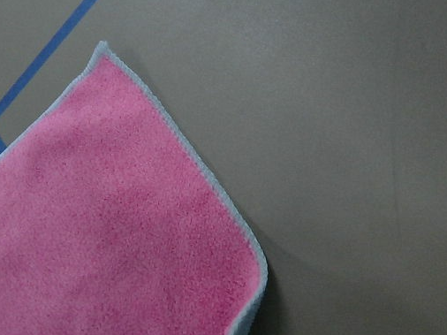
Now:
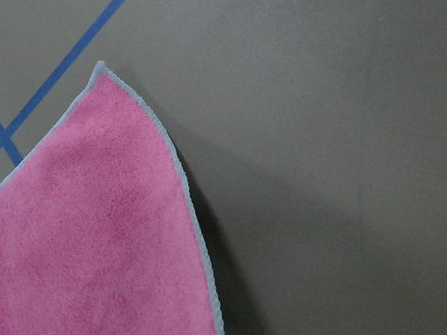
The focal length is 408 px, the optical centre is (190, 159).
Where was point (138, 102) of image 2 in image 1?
[143, 91]
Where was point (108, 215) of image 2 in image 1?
[99, 214]
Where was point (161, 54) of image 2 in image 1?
[170, 38]
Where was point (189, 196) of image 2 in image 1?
moved
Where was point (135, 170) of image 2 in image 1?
[133, 165]
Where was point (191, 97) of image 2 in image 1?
[201, 87]
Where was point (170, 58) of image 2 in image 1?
[181, 43]
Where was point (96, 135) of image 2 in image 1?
[92, 124]
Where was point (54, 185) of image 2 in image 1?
[40, 177]
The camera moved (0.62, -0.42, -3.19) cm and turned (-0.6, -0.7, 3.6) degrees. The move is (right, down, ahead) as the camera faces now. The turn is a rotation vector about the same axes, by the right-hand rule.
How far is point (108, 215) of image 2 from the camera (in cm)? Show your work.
In image 1: (99, 214)
Lens distortion: small
Corrected for the turn = (99, 214) rotated by (0.6, 0.7, -3.6) degrees = (108, 215)
Shift in x = 108 - 108 = 0 px, too small to triangulate
Depth ≈ 28.0 cm
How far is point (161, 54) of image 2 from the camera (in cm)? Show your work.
In image 1: (170, 38)
Lens distortion: small
Corrected for the turn = (170, 38) rotated by (0.6, 0.7, -3.6) degrees = (167, 35)
Shift in y = 35 - 54 = -19 px
Pixels from centre = 35 - 159 = -124 px
Depth = (focal length × move down - pixels from centre × move ahead) / shift = (408 × (-0.42) - (-124) × (-3.19)) / (-19) = (-171.36 - 395.56) / (-19) = -566.92 / (-19) = 29.8 cm
